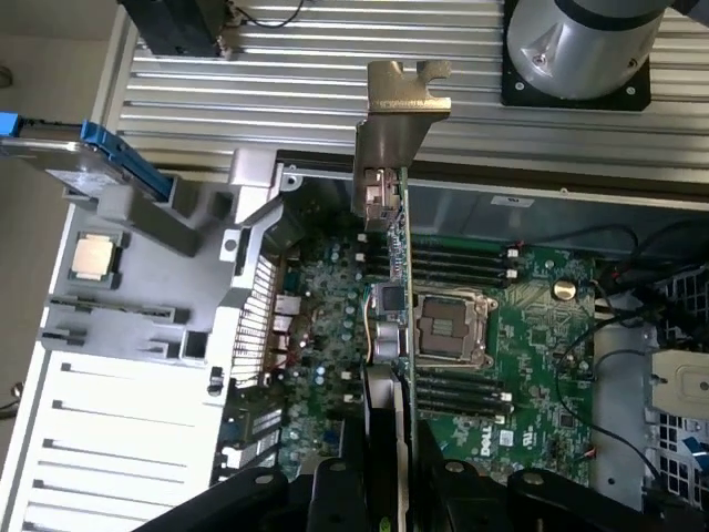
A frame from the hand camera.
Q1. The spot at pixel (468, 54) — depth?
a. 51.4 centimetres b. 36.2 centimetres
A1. a. 51.4 centimetres

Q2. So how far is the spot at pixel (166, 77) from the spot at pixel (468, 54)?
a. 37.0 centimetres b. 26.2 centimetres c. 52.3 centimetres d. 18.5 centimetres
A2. a. 37.0 centimetres

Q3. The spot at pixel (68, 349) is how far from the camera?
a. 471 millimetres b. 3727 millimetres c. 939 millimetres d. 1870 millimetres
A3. a. 471 millimetres

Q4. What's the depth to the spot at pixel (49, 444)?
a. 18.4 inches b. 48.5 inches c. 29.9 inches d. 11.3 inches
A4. a. 18.4 inches

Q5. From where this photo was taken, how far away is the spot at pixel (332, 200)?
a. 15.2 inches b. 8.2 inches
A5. a. 15.2 inches

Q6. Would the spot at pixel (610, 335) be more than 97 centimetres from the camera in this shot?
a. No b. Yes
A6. a. No

